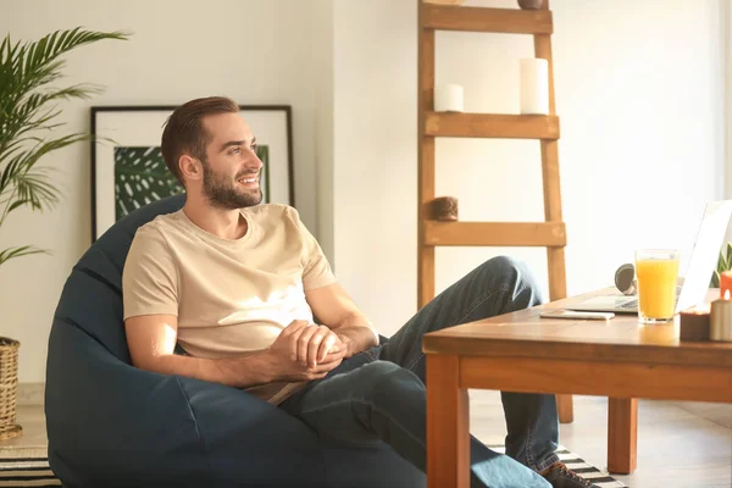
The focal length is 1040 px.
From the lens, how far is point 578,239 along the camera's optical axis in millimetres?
4227

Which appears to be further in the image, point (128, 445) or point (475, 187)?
point (475, 187)

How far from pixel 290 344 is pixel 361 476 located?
307 millimetres

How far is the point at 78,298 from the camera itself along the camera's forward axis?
7.71 ft

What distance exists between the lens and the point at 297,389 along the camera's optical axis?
2217 mm

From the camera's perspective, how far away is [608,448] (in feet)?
9.57

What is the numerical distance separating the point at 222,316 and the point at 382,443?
452 mm

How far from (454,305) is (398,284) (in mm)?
1666

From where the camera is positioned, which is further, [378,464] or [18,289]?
[18,289]

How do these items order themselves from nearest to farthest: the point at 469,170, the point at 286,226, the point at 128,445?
the point at 128,445 → the point at 286,226 → the point at 469,170

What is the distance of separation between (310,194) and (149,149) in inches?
26.4

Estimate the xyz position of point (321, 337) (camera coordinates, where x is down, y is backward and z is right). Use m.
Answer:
(0.19, -2.13, -0.09)

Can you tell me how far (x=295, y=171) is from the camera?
4.27 metres

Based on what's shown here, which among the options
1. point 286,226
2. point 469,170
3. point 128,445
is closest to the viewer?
point 128,445

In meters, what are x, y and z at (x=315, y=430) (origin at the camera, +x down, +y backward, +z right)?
(0.38, -2.13, -0.10)

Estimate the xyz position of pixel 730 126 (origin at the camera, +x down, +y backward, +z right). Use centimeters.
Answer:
(-48, -424, 148)

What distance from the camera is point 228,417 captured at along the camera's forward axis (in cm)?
204

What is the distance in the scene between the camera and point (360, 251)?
157 inches

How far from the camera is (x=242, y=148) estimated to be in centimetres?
246

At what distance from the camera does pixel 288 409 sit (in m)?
2.20

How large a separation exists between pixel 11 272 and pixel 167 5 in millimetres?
1250

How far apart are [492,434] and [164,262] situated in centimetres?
161

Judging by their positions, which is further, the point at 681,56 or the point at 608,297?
the point at 681,56
